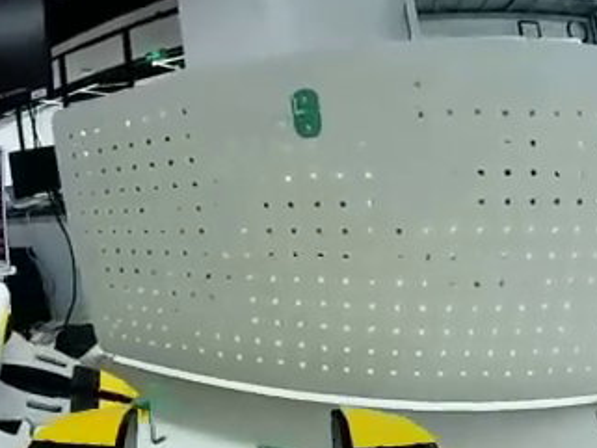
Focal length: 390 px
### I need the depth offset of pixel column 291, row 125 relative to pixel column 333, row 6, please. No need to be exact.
-2200 mm

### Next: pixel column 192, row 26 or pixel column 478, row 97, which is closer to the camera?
pixel column 478, row 97

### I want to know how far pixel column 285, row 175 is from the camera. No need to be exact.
370 mm

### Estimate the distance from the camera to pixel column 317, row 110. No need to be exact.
345 mm

